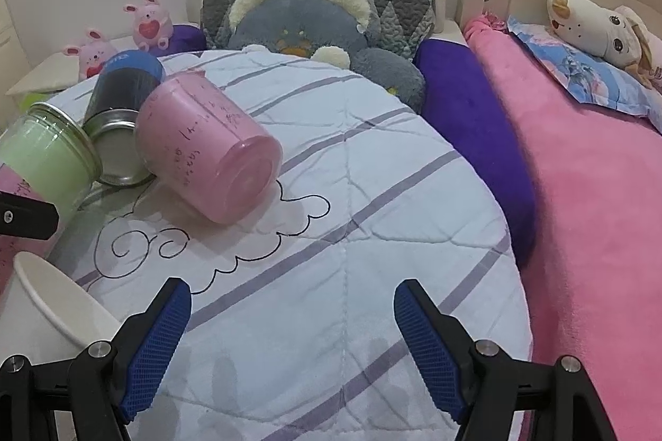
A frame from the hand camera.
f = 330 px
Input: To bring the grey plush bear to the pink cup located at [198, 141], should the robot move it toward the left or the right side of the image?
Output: left
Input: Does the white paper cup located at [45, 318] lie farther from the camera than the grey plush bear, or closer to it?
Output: closer
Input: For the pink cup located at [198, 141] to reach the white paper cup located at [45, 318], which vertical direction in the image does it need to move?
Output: down
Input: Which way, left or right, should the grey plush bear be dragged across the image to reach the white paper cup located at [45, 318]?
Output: left
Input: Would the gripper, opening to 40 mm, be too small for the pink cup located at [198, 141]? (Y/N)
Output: Y
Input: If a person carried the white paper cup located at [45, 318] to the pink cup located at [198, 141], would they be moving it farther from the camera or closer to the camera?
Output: farther
